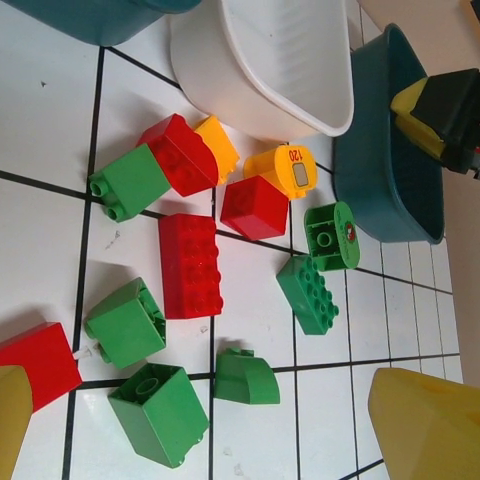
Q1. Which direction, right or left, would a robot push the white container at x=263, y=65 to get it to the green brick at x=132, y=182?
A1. left

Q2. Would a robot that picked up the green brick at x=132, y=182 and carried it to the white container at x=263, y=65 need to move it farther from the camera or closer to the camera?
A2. farther

